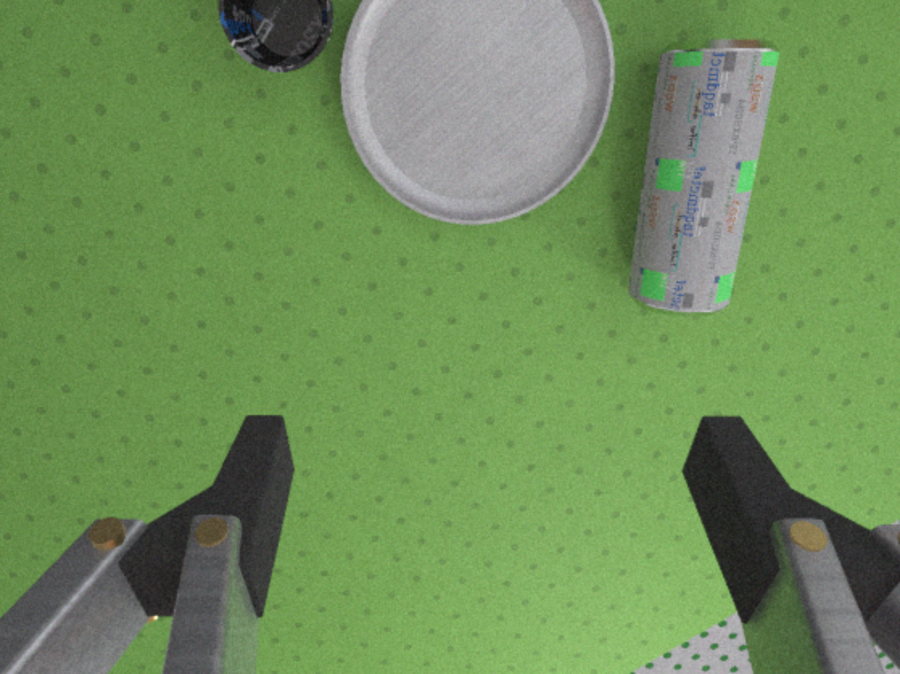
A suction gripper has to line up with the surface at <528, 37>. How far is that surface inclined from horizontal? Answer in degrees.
0
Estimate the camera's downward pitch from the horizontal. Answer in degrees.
68
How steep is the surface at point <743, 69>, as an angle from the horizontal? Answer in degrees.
1
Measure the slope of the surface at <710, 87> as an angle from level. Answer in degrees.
27
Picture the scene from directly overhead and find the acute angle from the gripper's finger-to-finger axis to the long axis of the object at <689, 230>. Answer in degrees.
89
